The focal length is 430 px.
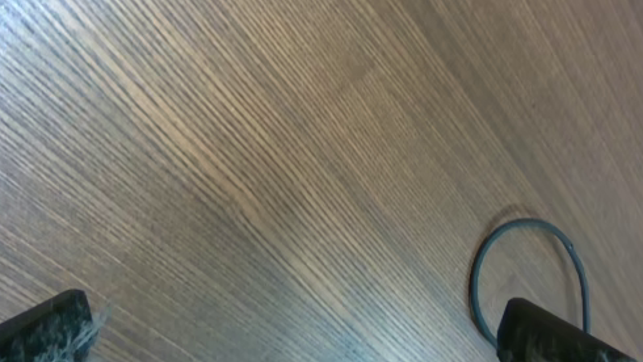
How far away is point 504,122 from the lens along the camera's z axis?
25.4cm

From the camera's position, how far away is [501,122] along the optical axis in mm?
253

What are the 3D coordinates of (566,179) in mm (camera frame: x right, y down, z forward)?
(160, -1, 285)

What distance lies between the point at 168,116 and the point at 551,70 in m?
0.228

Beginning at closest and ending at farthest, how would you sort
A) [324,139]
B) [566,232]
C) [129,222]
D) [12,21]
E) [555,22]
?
[12,21] → [129,222] → [324,139] → [555,22] → [566,232]

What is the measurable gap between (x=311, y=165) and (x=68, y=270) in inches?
4.39

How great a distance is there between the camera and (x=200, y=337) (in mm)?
192

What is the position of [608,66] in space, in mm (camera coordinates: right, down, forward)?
(190, -77, 287)

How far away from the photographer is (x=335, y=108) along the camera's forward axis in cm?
20.4

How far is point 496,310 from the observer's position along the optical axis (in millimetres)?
275

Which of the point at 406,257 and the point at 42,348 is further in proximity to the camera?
the point at 406,257

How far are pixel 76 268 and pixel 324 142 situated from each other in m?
0.119

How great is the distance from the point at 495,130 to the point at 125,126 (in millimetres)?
199

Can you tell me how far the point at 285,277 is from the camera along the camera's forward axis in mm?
206

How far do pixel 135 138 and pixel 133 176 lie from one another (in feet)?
0.051

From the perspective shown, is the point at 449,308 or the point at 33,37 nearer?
the point at 33,37

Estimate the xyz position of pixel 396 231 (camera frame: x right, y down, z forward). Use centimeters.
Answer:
(4.0, 2.7, 23.1)

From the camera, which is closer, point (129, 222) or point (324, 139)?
point (129, 222)

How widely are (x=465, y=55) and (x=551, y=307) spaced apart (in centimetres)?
18.5

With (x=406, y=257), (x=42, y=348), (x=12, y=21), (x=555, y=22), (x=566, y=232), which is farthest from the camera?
(x=566, y=232)

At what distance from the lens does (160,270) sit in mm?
180

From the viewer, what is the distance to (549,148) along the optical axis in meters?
0.274

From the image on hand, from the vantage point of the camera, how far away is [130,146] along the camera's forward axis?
6.57 inches
